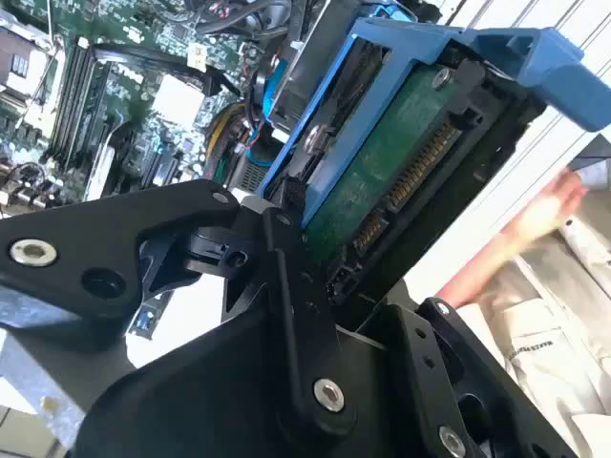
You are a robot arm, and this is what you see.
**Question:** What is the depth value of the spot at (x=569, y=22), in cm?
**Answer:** 39.2 cm

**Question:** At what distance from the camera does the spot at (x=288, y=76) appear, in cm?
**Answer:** 28.1 cm

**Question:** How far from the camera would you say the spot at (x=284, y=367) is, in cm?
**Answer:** 6.7 cm

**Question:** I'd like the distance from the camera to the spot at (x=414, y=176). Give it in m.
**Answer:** 0.103 m

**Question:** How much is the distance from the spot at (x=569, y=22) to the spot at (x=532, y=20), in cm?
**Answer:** 3.8 cm

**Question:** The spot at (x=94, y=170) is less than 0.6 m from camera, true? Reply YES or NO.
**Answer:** YES

